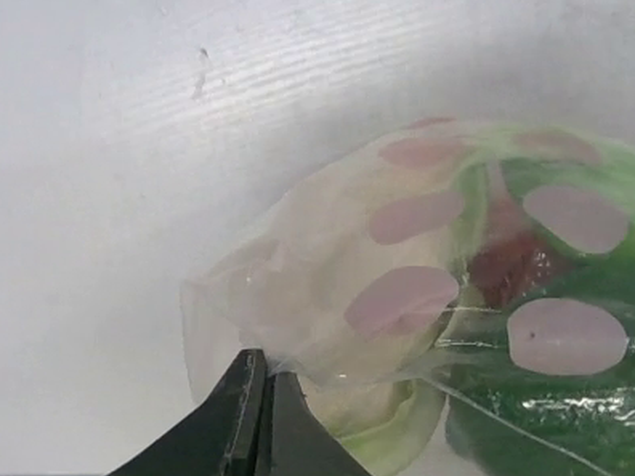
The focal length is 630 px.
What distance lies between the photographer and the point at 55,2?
29.0cm

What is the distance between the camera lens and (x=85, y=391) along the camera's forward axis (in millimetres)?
328

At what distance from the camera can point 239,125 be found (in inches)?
11.87

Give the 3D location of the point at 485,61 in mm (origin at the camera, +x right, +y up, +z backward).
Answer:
(75, 79, -297)

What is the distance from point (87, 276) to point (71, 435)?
0.093 metres

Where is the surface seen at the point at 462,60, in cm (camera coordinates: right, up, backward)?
(6.5, 8.0, -29.7)

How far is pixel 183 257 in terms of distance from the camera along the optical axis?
0.313 m

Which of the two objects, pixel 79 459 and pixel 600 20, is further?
pixel 79 459

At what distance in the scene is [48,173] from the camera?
1.001 ft

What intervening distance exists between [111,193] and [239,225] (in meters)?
0.065

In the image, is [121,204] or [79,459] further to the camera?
[79,459]

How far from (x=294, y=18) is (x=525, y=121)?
0.116m

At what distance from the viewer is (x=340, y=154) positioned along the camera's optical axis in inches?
11.94

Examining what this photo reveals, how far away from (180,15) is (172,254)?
0.364 feet

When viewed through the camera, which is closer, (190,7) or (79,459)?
(190,7)

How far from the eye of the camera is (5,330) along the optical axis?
32.1 cm

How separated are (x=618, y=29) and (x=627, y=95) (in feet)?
0.096

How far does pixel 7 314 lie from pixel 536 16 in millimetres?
294

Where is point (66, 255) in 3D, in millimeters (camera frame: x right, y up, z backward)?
(-127, -9, -313)

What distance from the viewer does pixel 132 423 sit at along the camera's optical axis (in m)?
0.332

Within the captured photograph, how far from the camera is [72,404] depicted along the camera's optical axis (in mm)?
329
